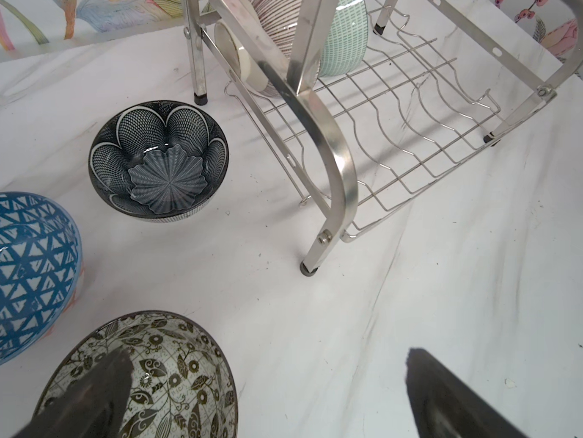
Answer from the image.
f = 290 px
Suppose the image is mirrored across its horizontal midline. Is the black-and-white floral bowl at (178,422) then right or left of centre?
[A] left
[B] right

[A] left

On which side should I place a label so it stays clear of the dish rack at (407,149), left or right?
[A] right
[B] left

[B] left

